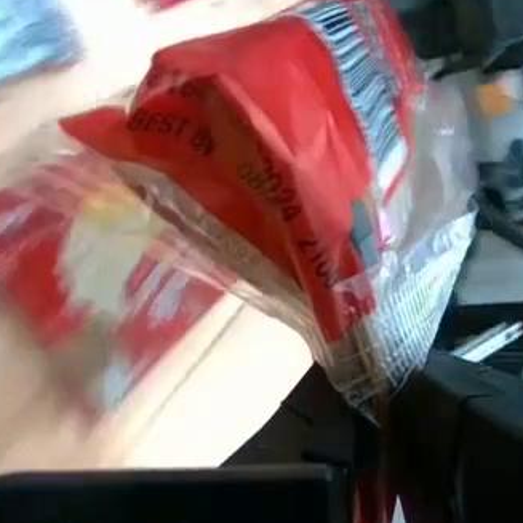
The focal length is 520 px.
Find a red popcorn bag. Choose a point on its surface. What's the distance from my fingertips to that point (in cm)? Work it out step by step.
Where the fingertips would meet: pixel (366, 366), depth ≈ 11.0 cm
Red popcorn bag: pixel (283, 141), depth ≈ 7.6 cm
Ahead = object depth − fingertip depth = 7.6 − 11.0 = -3.4 cm
Right of the fingertips ≈ -1.5 cm
Down from the fingertips ≈ -3.9 cm
Distance = √(ahead² + right² + down²) = √((-3.4)² + (-1.5)² + (-3.9)²) = 5.4 cm
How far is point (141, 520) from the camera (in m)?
0.04
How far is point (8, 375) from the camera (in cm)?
20.3
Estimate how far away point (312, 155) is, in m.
0.08
